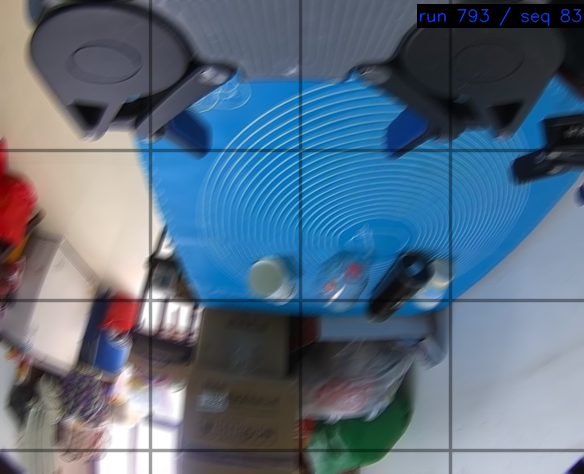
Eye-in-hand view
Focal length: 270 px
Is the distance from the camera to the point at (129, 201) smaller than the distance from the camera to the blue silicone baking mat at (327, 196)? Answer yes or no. No
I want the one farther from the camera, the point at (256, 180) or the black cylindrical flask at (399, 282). black cylindrical flask at (399, 282)
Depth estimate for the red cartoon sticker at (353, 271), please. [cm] 41.5
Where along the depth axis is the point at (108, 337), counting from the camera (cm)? 175.5
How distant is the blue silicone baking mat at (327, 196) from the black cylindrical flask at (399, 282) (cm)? 20.4
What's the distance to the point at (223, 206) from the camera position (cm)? 35.7
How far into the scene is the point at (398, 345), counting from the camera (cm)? 63.6
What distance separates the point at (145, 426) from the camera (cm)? 200.5
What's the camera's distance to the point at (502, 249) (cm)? 43.3
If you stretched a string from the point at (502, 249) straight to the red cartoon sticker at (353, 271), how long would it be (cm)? 33.5
